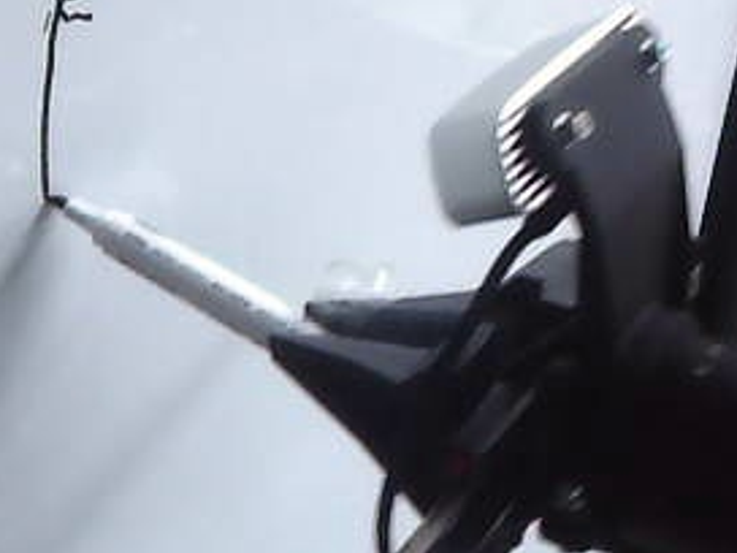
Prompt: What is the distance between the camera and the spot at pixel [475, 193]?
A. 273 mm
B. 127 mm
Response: A

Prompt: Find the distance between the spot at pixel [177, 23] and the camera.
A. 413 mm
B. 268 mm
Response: A

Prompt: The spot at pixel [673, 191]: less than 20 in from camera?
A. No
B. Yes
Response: B

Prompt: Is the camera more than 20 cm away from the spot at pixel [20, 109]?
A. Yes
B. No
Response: A

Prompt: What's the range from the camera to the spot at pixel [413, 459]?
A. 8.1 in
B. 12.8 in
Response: B

